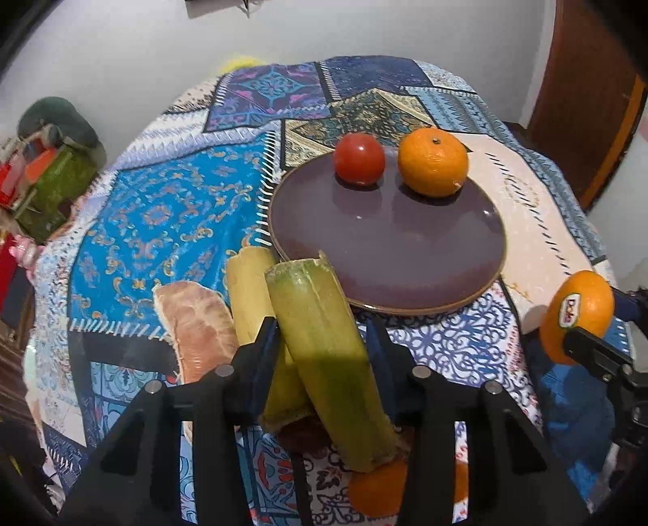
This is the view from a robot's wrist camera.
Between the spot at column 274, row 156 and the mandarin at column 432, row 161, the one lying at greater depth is the spot at column 274, row 156.
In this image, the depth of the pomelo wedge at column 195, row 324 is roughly twelve centimetres.
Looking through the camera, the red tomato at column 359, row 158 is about twenty centimetres away.
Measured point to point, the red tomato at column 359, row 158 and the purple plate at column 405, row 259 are nine centimetres apart.
